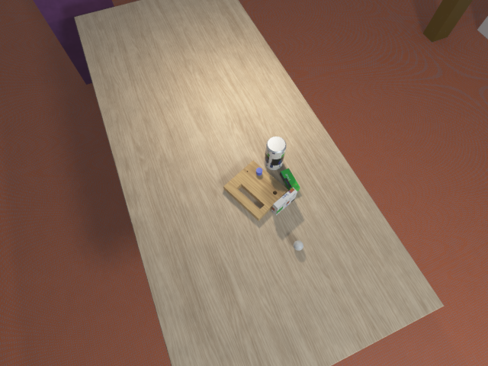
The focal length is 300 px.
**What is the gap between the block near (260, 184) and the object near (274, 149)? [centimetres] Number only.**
1.9

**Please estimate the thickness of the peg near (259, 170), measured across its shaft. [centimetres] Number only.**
2.2

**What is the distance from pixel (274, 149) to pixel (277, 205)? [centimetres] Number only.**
18.2

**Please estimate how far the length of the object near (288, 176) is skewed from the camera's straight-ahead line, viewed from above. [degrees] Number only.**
24

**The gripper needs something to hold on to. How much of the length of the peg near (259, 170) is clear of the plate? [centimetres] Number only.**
1.8

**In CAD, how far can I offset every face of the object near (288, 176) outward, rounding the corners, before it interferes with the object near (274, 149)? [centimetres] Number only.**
1.9

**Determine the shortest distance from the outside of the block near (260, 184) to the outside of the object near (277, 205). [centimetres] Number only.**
0.8

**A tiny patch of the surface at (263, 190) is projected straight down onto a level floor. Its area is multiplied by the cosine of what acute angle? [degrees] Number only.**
0

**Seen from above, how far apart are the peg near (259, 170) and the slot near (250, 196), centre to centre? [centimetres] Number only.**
9.5

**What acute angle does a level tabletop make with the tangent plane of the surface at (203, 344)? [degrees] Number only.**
0

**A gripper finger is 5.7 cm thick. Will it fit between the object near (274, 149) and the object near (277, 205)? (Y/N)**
Y

